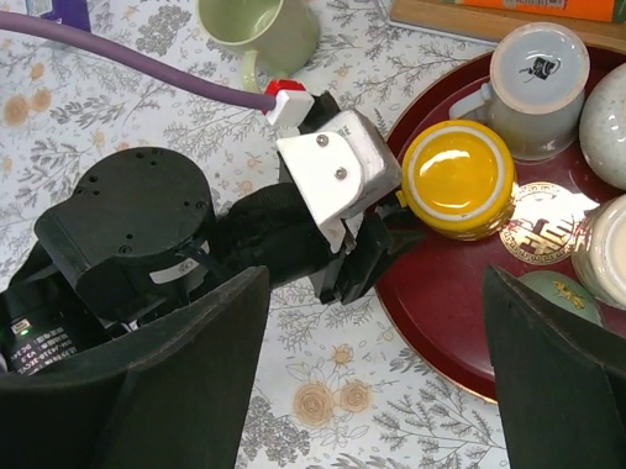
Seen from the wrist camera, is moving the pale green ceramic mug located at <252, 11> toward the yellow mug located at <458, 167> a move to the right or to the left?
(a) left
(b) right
(b)
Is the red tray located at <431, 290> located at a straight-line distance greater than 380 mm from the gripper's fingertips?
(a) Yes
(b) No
(b)
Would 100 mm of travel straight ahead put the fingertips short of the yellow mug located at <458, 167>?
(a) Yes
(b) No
(a)
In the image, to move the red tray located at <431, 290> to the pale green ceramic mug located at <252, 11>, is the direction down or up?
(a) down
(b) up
(b)
